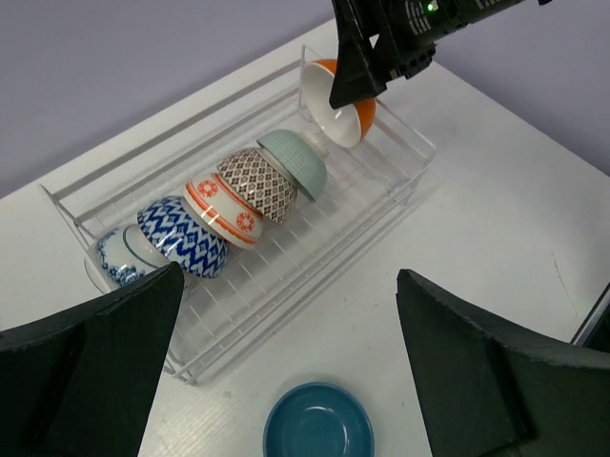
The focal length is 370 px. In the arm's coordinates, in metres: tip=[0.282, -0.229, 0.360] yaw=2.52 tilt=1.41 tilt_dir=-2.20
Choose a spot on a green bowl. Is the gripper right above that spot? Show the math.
Green bowl: at (284, 145)
Where the gripper would land: (279, 391)
Offset right in the picture ≈ -0.008 m
Offset up in the picture ≈ 0.256 m
Picture right, in the arm's axes = (cos(yaw), sin(yaw)) = (cos(2.52), sin(2.52)) = (-0.813, 0.582)
Picture up, in the arm's axes = (-sin(yaw), cos(yaw)) = (-0.582, -0.813)
Move = offset right · picture right + offset up · picture up = -0.008 · (-0.813, 0.582) + 0.256 · (-0.582, -0.813) = (-0.142, -0.213) m
Target = tip + move = (0.282, -0.229) + (-0.142, -0.213) = (0.140, -0.442) m
Distance to move = √((-0.142)² + (-0.213)²) = 0.256 m
Lined up (within 0.02 m)? 0.256 ≥ 0.02, so no
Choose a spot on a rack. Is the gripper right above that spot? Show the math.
Rack: at (230, 311)
Where the gripper would land: (279, 391)
Offset right in the picture ≈ -0.069 m
Offset up in the picture ≈ 0.095 m
Picture right, in the arm's axes = (cos(yaw), sin(yaw)) = (cos(2.52), sin(2.52)) = (-0.813, 0.582)
Picture up, in the arm's axes = (-sin(yaw), cos(yaw)) = (-0.582, -0.813)
Move = offset right · picture right + offset up · picture up = -0.069 · (-0.813, 0.582) + 0.095 · (-0.582, -0.813) = (0.001, -0.117) m
Target = tip + move = (0.282, -0.229) + (0.001, -0.117) = (0.283, -0.346) m
Distance to move = √(0.001² + (-0.117)²) = 0.117 m
Lined up (within 0.02 m)? 0.117 ≥ 0.02, so no
